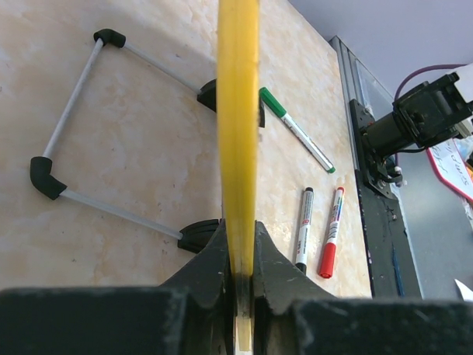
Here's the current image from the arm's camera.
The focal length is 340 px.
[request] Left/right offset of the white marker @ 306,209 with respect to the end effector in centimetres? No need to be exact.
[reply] right 7 cm
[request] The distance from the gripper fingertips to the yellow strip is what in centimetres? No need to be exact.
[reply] 9 cm
